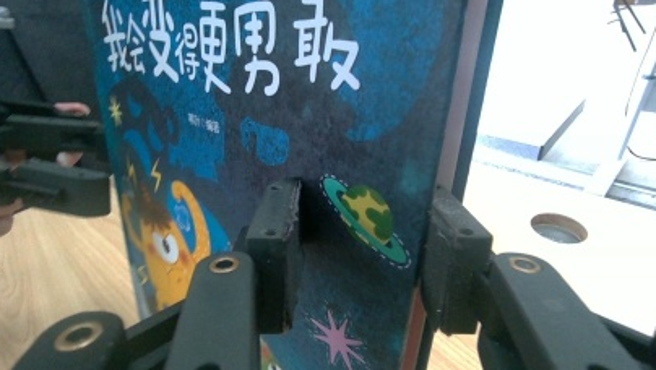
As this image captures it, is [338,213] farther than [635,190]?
No

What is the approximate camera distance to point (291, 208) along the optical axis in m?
0.08

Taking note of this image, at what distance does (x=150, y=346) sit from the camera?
61 millimetres

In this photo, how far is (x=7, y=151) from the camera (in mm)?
213

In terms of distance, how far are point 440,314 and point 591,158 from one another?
203.3 cm

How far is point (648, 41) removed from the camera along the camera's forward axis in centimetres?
136.9

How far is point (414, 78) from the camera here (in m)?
0.07

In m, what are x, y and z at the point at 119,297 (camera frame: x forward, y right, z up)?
(0.328, -0.197, -0.107)

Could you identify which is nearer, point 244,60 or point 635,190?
point 244,60

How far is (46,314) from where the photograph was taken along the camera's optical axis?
0.32m

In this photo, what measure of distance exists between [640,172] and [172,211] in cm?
193.5

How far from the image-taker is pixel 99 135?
0.23m

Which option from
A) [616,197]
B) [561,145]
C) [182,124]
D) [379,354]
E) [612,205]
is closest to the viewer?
[379,354]

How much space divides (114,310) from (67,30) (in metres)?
1.04

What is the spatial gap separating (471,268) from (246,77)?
78 millimetres

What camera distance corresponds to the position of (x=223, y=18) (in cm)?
10.3

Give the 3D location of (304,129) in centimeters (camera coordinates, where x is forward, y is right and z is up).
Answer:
(9.2, -0.6, 1.5)

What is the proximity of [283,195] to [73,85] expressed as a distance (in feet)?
4.13

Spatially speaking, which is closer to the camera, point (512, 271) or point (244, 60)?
point (512, 271)

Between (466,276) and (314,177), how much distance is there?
0.142 ft

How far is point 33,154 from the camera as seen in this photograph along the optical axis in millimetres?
224

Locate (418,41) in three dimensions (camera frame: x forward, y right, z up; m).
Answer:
(0.069, 0.018, 0.028)

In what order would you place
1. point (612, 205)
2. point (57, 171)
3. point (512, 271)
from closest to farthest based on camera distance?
point (512, 271), point (57, 171), point (612, 205)
